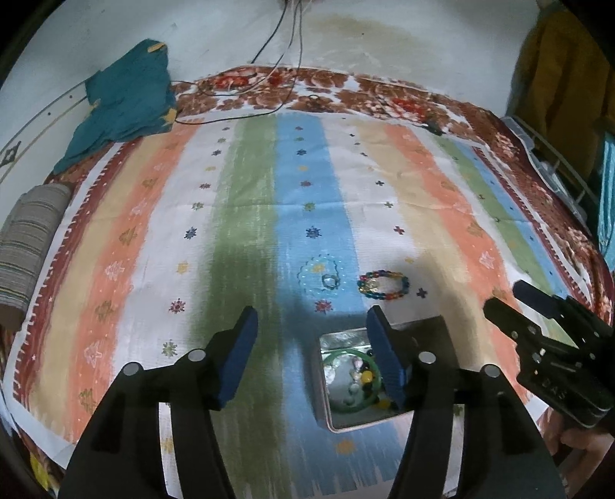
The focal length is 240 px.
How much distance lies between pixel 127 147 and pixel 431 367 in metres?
0.78

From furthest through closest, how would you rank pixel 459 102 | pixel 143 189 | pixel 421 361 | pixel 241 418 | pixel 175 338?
pixel 459 102
pixel 143 189
pixel 175 338
pixel 241 418
pixel 421 361

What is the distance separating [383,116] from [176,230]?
28.34 inches

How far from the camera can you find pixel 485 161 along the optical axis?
25.66 inches

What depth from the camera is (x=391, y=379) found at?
77mm

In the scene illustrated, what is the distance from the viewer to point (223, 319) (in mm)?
257

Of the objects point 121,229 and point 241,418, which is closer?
point 241,418

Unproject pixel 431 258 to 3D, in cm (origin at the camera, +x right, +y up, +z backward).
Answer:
(19.2, -0.8, -34.6)

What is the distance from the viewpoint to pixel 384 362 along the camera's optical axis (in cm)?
8.8

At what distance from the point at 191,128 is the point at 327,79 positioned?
1.799ft

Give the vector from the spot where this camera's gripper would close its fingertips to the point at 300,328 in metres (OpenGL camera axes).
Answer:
(-0.012, -0.053, -0.136)

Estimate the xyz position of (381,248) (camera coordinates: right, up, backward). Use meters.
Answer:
(0.107, 0.007, -0.349)

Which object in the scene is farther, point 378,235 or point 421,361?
point 378,235

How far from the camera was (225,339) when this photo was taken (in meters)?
0.09

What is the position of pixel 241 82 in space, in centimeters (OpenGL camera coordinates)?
(-26.7, 64.8, -69.5)

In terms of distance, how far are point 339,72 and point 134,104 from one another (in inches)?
30.28

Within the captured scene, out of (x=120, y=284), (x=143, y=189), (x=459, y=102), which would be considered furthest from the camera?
(x=459, y=102)

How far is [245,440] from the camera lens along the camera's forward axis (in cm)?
17.6

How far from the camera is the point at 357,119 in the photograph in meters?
0.63

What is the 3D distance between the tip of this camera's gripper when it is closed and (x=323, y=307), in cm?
16.2

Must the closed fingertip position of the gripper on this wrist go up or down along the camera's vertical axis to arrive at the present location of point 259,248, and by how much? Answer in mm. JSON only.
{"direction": "up", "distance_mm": 42}

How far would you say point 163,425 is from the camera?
16.6 centimetres

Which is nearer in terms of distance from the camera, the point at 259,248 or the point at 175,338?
the point at 175,338

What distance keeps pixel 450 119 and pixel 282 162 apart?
2.550 ft

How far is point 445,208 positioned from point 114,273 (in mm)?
608

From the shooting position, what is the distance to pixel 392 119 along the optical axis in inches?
26.51

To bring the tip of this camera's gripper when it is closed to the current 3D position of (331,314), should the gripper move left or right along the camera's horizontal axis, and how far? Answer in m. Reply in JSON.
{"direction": "right", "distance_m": 0.025}
